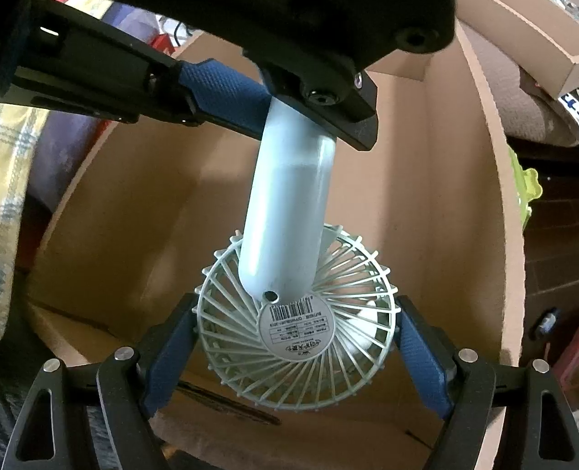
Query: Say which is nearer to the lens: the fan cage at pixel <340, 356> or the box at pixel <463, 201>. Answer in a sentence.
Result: Of the fan cage at pixel <340, 356> and the box at pixel <463, 201>, the camera is closer to the fan cage.
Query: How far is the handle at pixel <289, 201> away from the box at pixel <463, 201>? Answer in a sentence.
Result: The distance from the handle at pixel <289, 201> to the box at pixel <463, 201> is 13.3 cm.
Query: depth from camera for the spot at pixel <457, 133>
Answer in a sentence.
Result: Looking through the camera, the spot at pixel <457, 133> is about 17.0 cm away.
